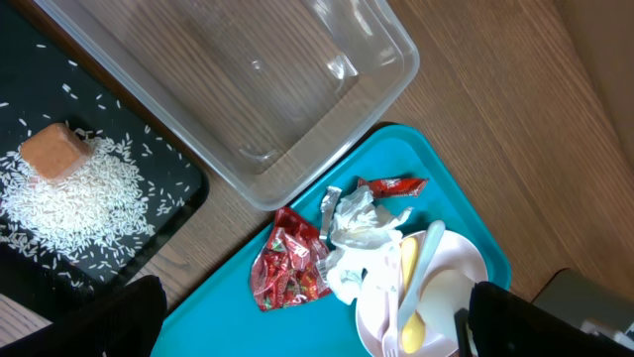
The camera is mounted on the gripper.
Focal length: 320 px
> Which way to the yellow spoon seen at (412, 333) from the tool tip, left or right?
Right, judging by the image.
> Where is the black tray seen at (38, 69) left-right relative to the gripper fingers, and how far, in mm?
Roughly 242 mm to the left.
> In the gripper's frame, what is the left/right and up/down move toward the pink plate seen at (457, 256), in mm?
To line the gripper up with the pink plate seen at (457, 256) in its own frame, it should move 176 mm to the right and 194 mm down.
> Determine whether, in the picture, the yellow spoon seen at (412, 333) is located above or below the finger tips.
The yellow spoon seen at (412, 333) appears below the finger tips in the picture.
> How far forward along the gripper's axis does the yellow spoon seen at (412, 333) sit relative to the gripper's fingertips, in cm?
Still 21.3 cm.
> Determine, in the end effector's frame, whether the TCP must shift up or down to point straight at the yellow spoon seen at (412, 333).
Move the gripper down.
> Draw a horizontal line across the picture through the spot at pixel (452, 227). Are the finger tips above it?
No.
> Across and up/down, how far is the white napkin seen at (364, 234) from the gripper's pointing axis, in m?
Move 0.048 m to the right and 0.125 m down.
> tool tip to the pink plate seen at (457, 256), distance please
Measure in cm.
I estimate 36.4 cm.
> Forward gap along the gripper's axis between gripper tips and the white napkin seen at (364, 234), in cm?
Approximately 20.3 cm.
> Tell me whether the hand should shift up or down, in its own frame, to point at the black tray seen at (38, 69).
To aim directly at the black tray seen at (38, 69), the end effector must shift, in its own frame, up.
